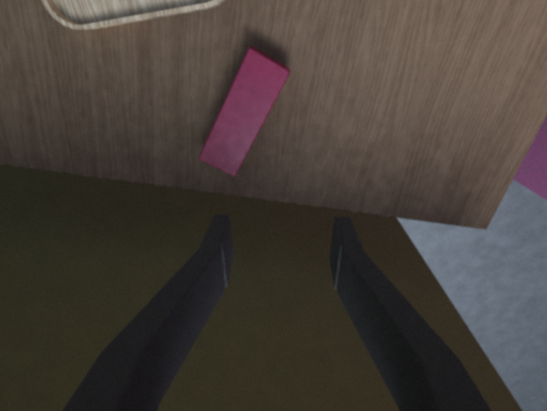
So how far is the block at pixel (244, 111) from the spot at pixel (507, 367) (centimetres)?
About 222.1 cm
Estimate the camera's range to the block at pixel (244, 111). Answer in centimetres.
About 35.5 cm
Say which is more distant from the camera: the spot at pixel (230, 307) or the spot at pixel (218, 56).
The spot at pixel (230, 307)
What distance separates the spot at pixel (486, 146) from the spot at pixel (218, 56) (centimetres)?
About 34.1 cm
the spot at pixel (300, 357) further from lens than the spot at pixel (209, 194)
No
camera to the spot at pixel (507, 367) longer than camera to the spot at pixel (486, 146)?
Yes
